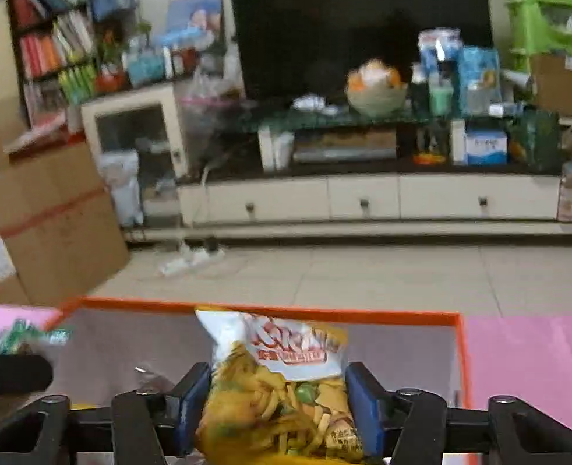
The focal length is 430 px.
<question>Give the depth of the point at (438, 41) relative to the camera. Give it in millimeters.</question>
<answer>1424 mm</answer>
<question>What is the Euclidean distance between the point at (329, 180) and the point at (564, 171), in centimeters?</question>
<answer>83.5 cm</answer>
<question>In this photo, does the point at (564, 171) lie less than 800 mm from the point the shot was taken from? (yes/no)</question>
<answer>no</answer>
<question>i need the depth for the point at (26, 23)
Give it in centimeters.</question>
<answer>189.0 cm</answer>
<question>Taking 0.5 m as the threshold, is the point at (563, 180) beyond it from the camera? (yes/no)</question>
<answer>yes</answer>
